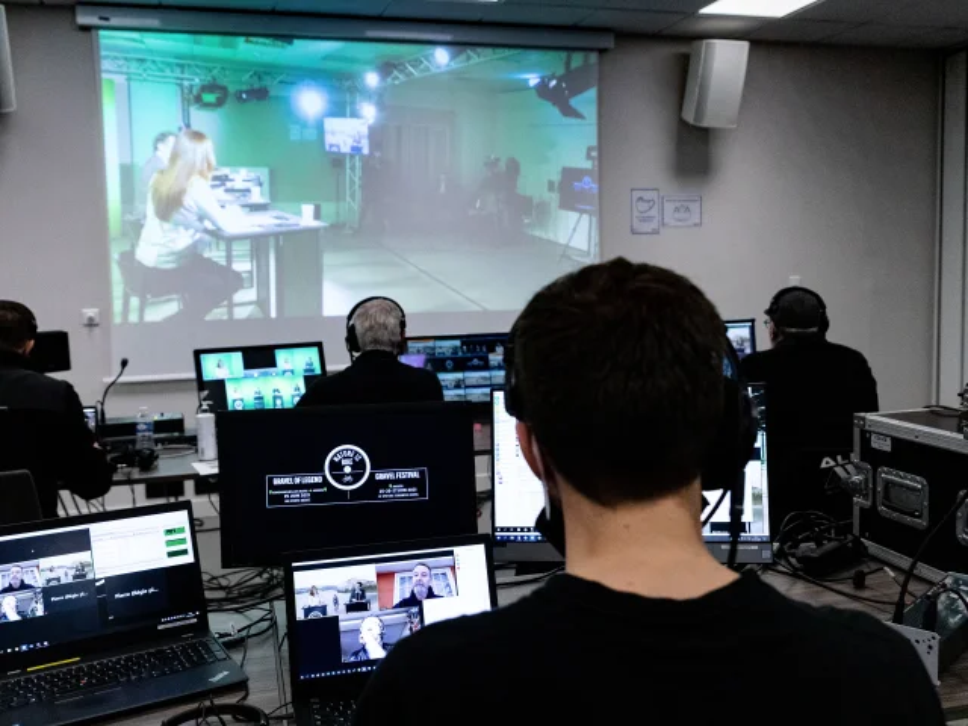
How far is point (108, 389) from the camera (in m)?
5.062
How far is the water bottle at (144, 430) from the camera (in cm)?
406.2
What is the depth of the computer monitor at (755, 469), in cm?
212.5
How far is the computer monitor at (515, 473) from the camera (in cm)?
211.9
